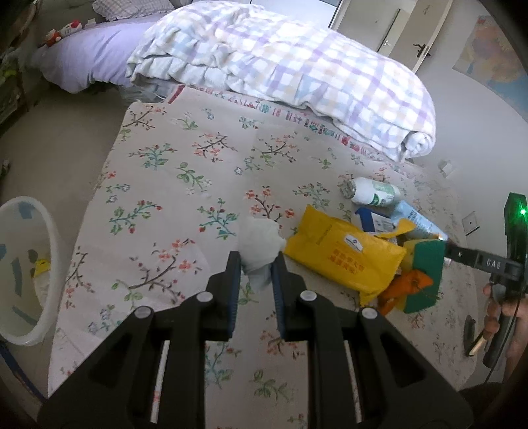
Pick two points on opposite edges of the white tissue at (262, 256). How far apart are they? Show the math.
True size ~ 4.9 cm
Endpoints: (262, 218), (262, 289)
Apparent size = 289 - 218 = 71 px
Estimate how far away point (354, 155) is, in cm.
33.1
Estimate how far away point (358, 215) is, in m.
0.242
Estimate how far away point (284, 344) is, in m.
0.142
